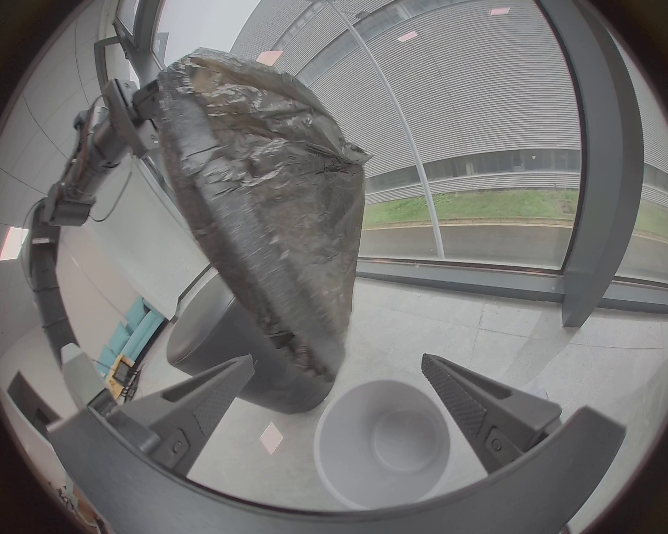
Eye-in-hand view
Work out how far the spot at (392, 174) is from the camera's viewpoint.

18.6 inches

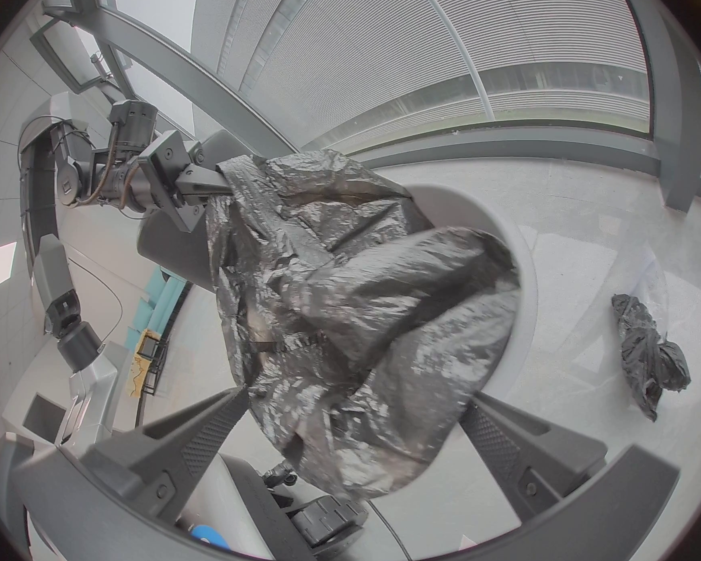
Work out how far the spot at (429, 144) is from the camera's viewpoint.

20.3 inches

